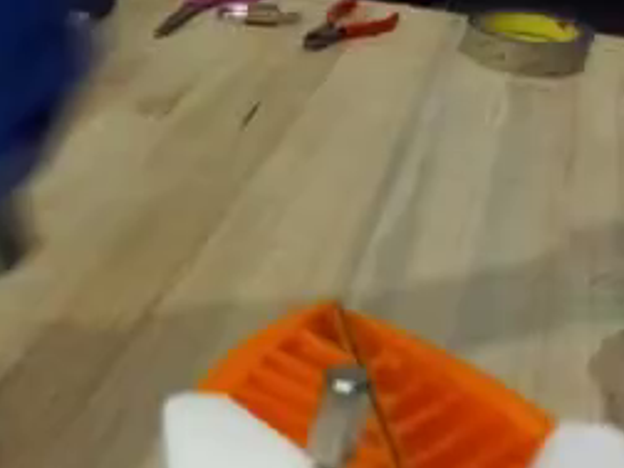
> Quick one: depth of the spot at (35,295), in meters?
0.468 meters.
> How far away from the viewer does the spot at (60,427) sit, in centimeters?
38.8 centimeters.
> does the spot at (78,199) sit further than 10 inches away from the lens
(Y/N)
Y.
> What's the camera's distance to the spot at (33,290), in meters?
0.472 meters.
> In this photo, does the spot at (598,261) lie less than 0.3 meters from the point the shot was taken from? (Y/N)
N.
